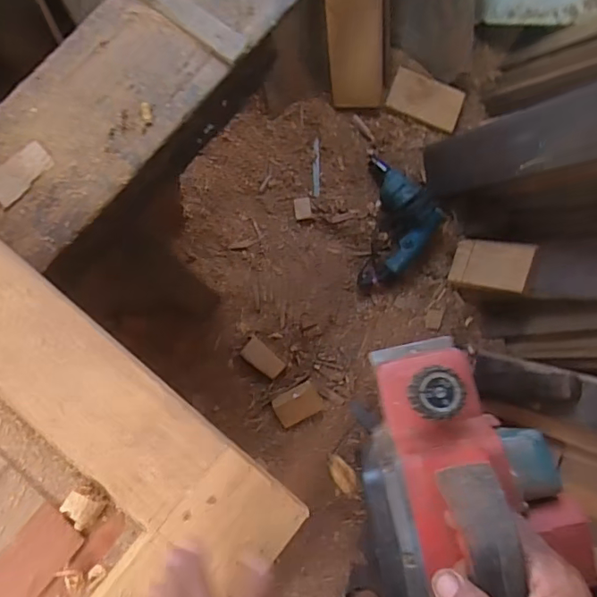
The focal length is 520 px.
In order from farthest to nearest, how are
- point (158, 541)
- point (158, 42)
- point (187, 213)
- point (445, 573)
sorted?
point (187, 213), point (158, 42), point (158, 541), point (445, 573)

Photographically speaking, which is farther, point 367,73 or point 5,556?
point 367,73

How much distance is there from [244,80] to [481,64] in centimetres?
83.4

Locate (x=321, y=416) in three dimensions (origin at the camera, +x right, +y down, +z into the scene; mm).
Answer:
(49, 255, 1122)

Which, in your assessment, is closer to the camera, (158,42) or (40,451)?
(40,451)

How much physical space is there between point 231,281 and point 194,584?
777mm

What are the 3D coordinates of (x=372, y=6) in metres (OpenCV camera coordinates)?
(0.141, -0.559, 0.991)

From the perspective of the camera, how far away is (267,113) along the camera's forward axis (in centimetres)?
113.4

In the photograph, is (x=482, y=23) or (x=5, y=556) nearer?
(x=5, y=556)

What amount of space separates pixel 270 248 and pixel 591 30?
2.549ft

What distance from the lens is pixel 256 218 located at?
1.146m

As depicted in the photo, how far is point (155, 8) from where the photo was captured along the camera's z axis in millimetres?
622

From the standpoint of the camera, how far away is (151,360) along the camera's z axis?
111.1 cm

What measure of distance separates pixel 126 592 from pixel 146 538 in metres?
0.045

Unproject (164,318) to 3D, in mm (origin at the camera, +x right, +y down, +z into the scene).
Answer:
(-285, 43, 1103)

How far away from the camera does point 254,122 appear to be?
113.3 centimetres

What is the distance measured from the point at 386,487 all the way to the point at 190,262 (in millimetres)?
774

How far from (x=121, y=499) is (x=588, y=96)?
865 mm

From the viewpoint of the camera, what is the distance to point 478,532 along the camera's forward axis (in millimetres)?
309

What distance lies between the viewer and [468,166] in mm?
1037

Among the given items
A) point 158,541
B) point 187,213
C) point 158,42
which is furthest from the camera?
point 187,213

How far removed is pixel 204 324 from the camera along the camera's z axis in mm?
1110

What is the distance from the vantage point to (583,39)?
1032 millimetres
